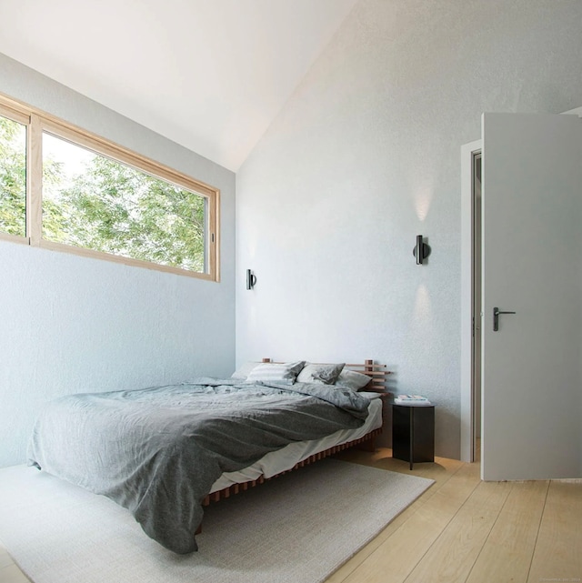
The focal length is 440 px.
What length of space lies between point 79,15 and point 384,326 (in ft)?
10.6

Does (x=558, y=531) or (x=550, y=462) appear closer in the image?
(x=558, y=531)

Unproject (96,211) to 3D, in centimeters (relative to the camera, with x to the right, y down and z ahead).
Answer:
(-163, -67, 370)

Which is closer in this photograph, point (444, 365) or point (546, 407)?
point (546, 407)

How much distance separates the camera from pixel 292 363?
3.85 metres

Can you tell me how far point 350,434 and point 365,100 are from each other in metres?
2.86

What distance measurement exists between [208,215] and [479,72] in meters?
2.88

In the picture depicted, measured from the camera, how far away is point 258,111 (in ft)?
14.9

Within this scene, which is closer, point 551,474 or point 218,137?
point 551,474

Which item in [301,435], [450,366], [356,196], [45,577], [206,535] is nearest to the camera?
[45,577]

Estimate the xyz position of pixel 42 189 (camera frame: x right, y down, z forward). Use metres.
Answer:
(-1.88, -0.77, 3.32)

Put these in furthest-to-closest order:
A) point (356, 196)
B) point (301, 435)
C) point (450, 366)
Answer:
point (356, 196) → point (450, 366) → point (301, 435)

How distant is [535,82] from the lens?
3.09m

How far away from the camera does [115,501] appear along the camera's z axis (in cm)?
210

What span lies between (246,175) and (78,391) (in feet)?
9.34

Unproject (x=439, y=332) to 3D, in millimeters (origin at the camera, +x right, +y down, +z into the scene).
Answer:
(1150, 316, 3400)

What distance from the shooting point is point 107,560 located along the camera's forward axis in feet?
5.91

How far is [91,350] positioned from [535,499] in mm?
3204

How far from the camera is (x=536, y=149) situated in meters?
2.81

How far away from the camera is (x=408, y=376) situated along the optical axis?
355cm

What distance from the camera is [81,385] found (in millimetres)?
3406

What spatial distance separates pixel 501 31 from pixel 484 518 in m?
3.27

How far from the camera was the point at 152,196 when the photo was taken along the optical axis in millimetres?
4207
